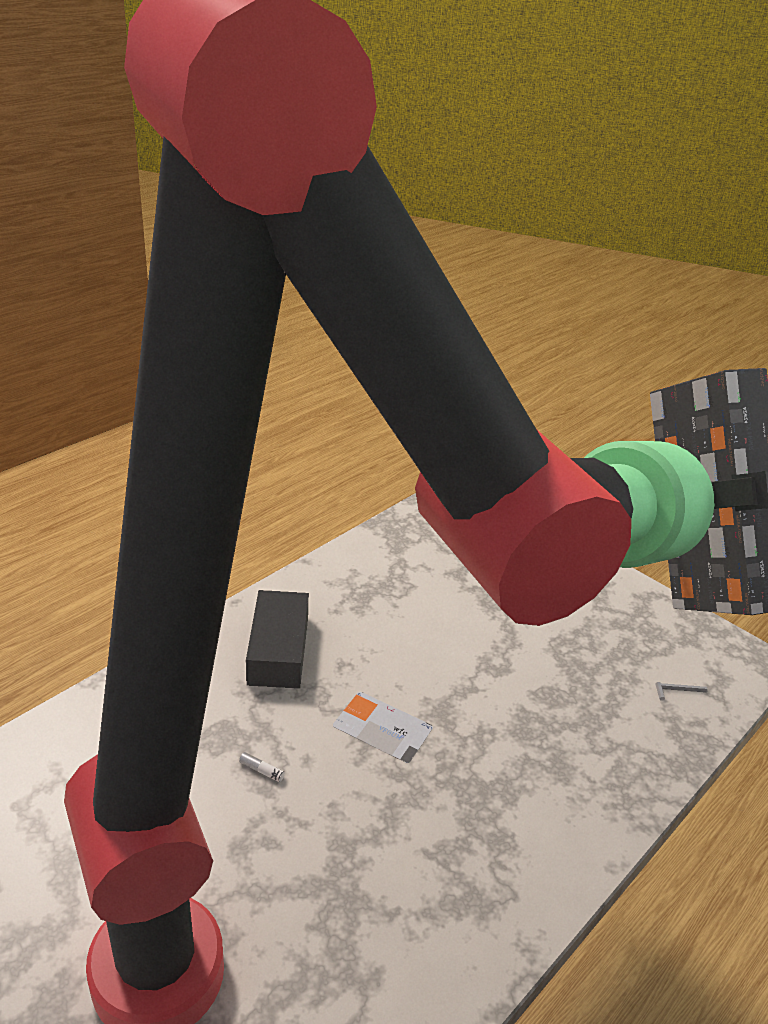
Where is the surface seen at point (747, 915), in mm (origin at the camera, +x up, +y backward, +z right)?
(-684, -1558, 616)

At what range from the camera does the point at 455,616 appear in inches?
41.08

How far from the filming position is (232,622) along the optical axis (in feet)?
3.315

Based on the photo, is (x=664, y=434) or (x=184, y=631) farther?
(x=664, y=434)

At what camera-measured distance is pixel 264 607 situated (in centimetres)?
97.9

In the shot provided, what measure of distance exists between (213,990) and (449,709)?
35.5 centimetres

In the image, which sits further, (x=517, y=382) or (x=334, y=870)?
(x=517, y=382)

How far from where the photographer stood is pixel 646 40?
3.648 meters

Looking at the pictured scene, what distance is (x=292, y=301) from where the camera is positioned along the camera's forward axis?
344.6 cm

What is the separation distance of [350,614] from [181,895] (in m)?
0.480

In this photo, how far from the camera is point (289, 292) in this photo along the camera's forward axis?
3.511m

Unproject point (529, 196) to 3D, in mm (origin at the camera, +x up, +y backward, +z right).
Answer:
(1412, -4114, 651)

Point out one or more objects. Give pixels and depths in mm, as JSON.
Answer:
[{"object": "card", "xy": [383, 727], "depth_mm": 905}, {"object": "box", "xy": [725, 448], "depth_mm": 637}]

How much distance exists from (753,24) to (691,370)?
144.3 centimetres

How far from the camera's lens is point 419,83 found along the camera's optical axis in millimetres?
3984

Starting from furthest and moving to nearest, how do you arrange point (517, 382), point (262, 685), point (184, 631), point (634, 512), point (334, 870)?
point (517, 382) > point (262, 685) > point (334, 870) > point (634, 512) > point (184, 631)

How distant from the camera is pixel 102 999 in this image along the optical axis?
0.648 metres

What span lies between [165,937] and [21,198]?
195.2cm
